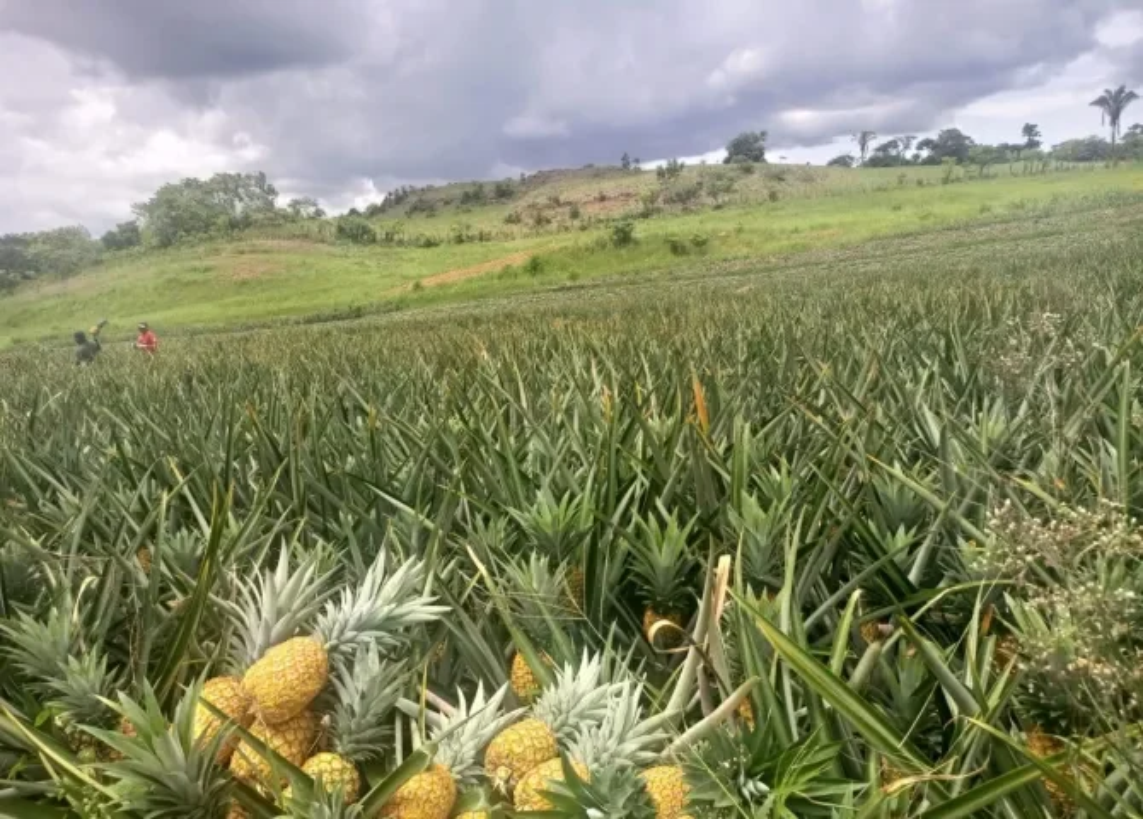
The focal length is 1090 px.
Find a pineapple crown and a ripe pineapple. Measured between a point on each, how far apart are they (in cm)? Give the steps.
Pineapple crown: at (377, 608), depth ≈ 157.2 cm
Ripe pineapple: at (330, 637), depth ≈ 155.1 cm
Gap across the image ≈ 7.5 cm
Depth gap = 157.2 − 155.1 = 2.1 cm
Straight-line distance = √(gap across the image² + depth gap²) = √(7.5² + 2.1²) = 7.8 cm
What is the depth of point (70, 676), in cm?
153.4
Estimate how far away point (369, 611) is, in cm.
156.3
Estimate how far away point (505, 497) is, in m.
2.26
